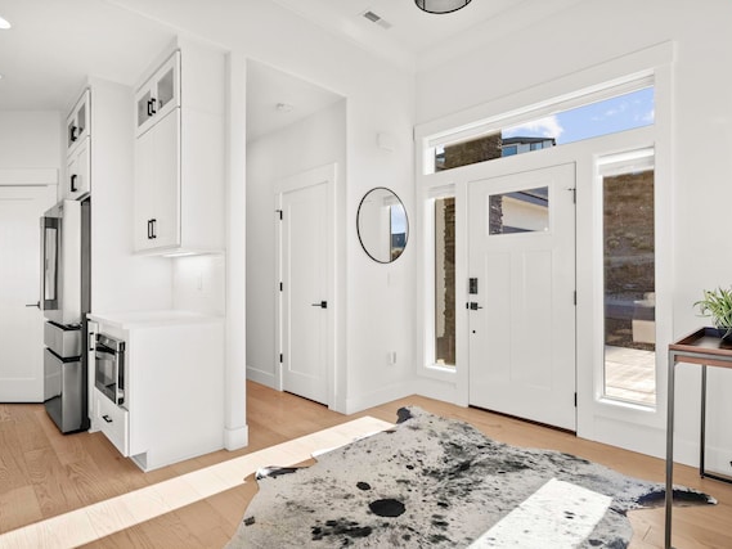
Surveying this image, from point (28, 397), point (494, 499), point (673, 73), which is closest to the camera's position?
point (494, 499)

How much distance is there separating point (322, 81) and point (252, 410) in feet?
9.21

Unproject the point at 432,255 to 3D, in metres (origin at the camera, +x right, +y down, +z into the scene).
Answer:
(0.64, -0.19, 4.31)

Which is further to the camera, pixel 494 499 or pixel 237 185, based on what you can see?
pixel 237 185

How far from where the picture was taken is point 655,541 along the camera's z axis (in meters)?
1.98

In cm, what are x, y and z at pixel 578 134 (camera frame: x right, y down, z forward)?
(155, -103, 330)

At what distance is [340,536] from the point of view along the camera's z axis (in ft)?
6.40

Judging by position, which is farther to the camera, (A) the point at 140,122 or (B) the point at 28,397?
(B) the point at 28,397

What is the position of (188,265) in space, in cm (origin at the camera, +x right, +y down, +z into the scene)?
(-140, -7, 347)

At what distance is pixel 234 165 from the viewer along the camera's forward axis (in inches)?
120

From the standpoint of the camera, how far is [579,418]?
10.7ft

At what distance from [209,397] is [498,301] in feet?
7.80

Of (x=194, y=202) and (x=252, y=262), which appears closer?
(x=194, y=202)

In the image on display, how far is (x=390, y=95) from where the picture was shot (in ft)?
13.6

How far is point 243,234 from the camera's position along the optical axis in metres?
3.10

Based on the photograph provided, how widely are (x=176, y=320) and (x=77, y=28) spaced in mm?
1912

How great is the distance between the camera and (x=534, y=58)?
11.5ft

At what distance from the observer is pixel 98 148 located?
130 inches

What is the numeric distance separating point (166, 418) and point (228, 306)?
31.2 inches

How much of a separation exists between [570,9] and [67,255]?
13.5 ft

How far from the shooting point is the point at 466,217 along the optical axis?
394 cm

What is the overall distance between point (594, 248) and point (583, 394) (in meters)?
1.04

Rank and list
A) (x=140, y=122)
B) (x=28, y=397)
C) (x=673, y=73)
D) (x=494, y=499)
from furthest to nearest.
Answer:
(x=28, y=397) → (x=140, y=122) → (x=673, y=73) → (x=494, y=499)
